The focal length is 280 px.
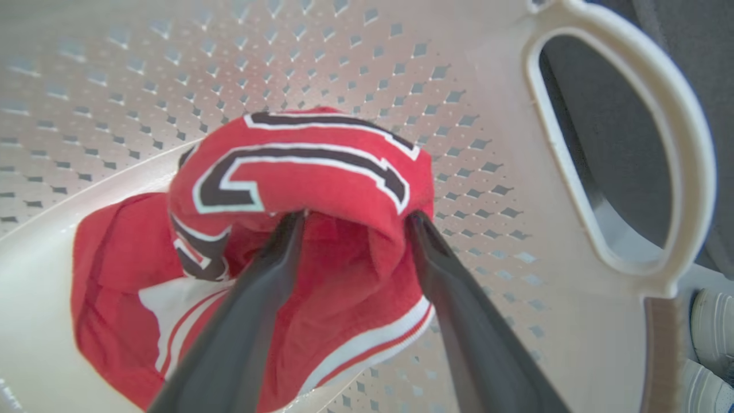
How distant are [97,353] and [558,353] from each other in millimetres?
228

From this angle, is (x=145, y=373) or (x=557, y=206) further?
(x=145, y=373)

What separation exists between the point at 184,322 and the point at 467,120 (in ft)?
0.56

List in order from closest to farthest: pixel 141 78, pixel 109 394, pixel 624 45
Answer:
pixel 624 45
pixel 141 78
pixel 109 394

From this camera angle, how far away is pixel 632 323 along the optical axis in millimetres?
108

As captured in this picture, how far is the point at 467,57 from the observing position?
0.11 meters

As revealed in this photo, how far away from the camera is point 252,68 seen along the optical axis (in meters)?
0.13

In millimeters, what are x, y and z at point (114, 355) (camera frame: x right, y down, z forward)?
(-130, 82, 138)

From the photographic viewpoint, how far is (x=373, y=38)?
121 millimetres

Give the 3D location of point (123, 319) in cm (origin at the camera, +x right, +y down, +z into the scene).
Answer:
(-12.7, 6.4, 14.0)

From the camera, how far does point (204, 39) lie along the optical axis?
0.10 meters

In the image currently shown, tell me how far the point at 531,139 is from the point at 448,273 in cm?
7.5

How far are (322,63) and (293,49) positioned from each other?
0.056ft

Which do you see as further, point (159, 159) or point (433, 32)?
point (159, 159)

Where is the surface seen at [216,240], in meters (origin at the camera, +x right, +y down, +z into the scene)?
(-0.056, 0.016, 0.105)

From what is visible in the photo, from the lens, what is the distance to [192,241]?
10.4 centimetres

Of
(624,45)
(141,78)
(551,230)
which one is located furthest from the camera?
(551,230)

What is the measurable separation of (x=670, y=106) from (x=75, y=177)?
0.782ft

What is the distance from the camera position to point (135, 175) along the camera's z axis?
15.4 centimetres

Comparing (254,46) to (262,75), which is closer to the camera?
(254,46)

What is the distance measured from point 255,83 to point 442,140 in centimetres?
9.9

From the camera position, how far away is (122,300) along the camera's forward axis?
0.14 m

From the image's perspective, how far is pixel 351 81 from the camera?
0.489ft
